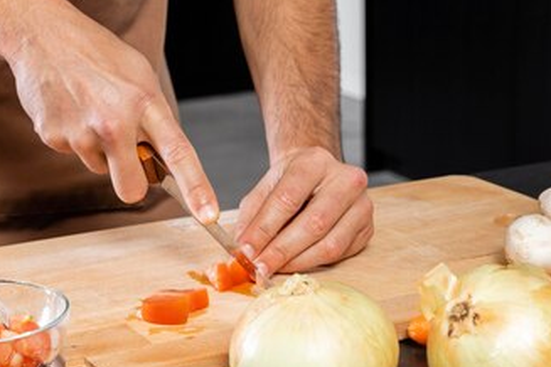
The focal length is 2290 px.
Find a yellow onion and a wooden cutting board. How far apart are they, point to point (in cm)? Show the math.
Yellow onion: pixel (314, 352), depth ~ 129.2 cm
Wooden cutting board: pixel (189, 248), depth ~ 163.8 cm
Gap across the image ~ 8.1 cm
Depth gap = 163.8 - 129.2 = 34.6 cm
Straight-line distance = sqrt(gap across the image**2 + depth gap**2) = sqrt(8.1**2 + 34.6**2) = 35.5 cm
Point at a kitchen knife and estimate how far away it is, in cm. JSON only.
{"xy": [174, 192], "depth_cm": 159.0}
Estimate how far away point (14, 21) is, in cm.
154.0
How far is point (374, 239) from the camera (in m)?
1.646
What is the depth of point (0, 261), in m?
1.608
